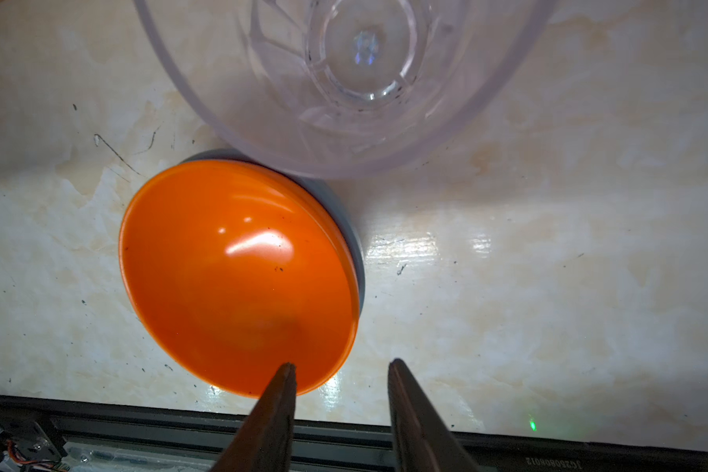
> From fingertips to the orange bowl at pixel x=236, y=278, what's the distance? (Unit: mm) Just the number.
90
